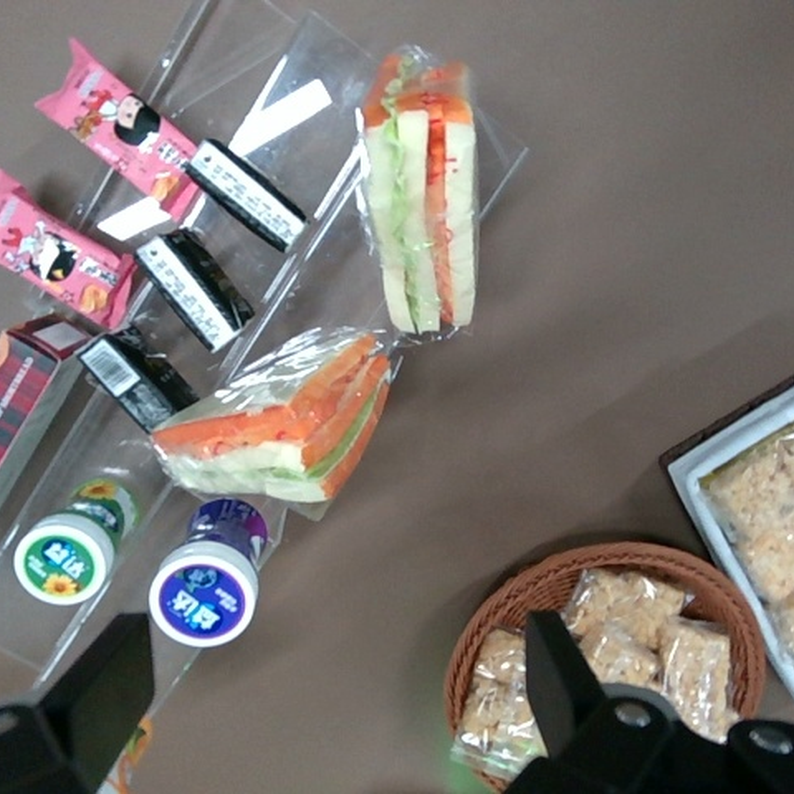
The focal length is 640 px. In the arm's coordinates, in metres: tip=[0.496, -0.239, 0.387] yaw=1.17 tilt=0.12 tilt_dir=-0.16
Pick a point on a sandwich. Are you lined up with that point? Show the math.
Sandwich: at (419, 133)
Spot straight below the gripper: (356, 415)
Offset right in the picture ≈ 0.031 m
Offset up in the picture ≈ 0.132 m
Picture right, in the arm's axes = (cos(yaw), sin(yaw)) = (cos(1.17), sin(1.17)) = (0.390, 0.921)
Picture up, in the arm's axes = (-sin(yaw), cos(yaw)) = (-0.921, 0.390)
Move = offset right · picture right + offset up · picture up = 0.031 · (0.390, 0.921) + 0.132 · (-0.921, 0.390) = (-0.109, 0.080) m
Goal = tip + move = (0.496, -0.239) + (-0.109, 0.080) = (0.387, -0.159) m
Distance to move = √((-0.109)² + 0.080²) = 0.135 m
Lined up (within 0.02 m)? 0.135 ≥ 0.02, so no
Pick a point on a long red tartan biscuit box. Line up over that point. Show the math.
Long red tartan biscuit box: at (22, 384)
Spot straight below the gripper: (356, 415)
Offset right in the picture ≈ -0.223 m
Offset up in the picture ≈ 0.002 m
Picture right, in the arm's axes = (cos(yaw), sin(yaw)) = (cos(1.17), sin(1.17)) = (0.390, 0.921)
Picture up, in the arm's axes = (-sin(yaw), cos(yaw)) = (-0.921, 0.390)
Move = offset right · picture right + offset up · picture up = -0.223 · (0.390, 0.921) + 0.002 · (-0.921, 0.390) = (-0.089, -0.205) m
Goal = tip + move = (0.496, -0.239) + (-0.089, -0.205) = (0.407, -0.444) m
Distance to move = √((-0.089)² + (-0.205)²) = 0.223 m
Already lined up (within 0.02 m)? 0.223 ≥ 0.02, so no
